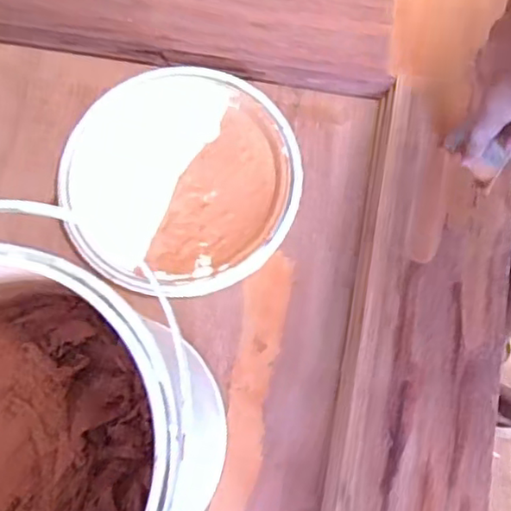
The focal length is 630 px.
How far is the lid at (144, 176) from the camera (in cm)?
47.3
